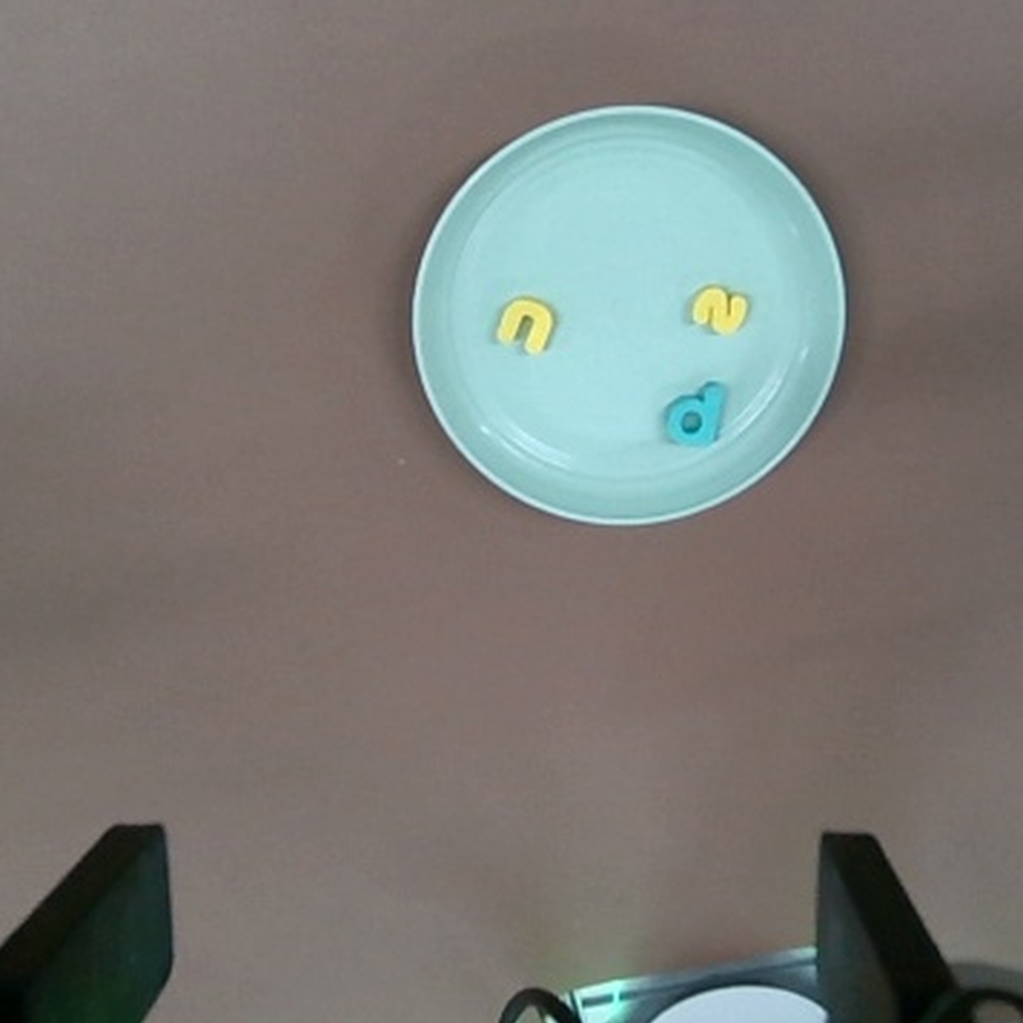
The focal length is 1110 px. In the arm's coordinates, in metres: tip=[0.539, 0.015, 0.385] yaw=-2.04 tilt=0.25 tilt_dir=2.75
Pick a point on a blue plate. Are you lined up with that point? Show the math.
Blue plate: pixel (631, 279)
Where the gripper would land: (528, 293)
Gap right in the picture: about 0.049 m
Gap up in the picture: about 0.006 m
Picture right, in the arm's axes = (cos(yaw), sin(yaw)) = (cos(-2.04), sin(-2.04)) = (-0.452, -0.892)
Picture up, in the arm's axes = (-sin(yaw), cos(yaw)) = (0.892, -0.452)
Move = gap right * picture right + gap up * picture up = 0.049 * (-0.452, -0.892) + 0.006 * (0.892, -0.452) = (-0.017, -0.046) m
Target = tip + move = (0.539, 0.015) + (-0.017, -0.046) = (0.522, -0.031) m
Distance to move = sqrt((-0.017)^2 + (-0.046)^2) = 0.049 m
Lined up (within 0.02 m)? 0.049 >= 0.02, so no
